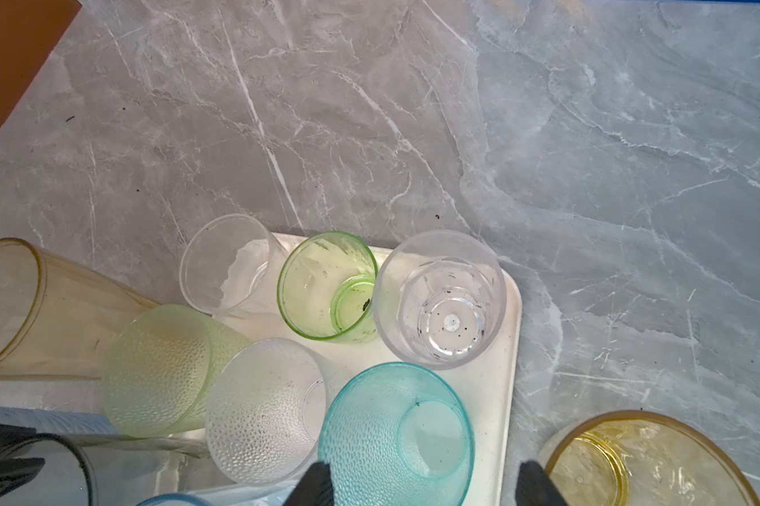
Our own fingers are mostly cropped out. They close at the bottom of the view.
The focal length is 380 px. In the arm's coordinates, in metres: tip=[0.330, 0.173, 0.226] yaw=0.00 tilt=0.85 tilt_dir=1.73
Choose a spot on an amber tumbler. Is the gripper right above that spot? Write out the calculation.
Amber tumbler: pixel (16, 310)
Where the gripper would land: (462, 452)
Offset right in the image ~ -0.274 m
Offset up in the image ~ 0.074 m
Image right, in the arm's axes = (cos(yaw), sin(yaw)) = (cos(0.00), sin(0.00)) = (1.000, 0.000)
Image up, in the arm's axes = (-sin(yaw), cos(yaw)) = (0.000, 1.000)
Move = offset right * image right + offset up * image up = -0.274 * (1.000, 0.000) + 0.074 * (0.000, 1.000) = (-0.274, 0.074) m
Goal = tip + move = (0.330, 0.173) + (-0.274, 0.074) = (0.056, 0.247) m
Length of the move = sqrt((-0.274)**2 + 0.074**2) = 0.284 m
Lined up (within 0.02 m)? 0.284 >= 0.02, so no
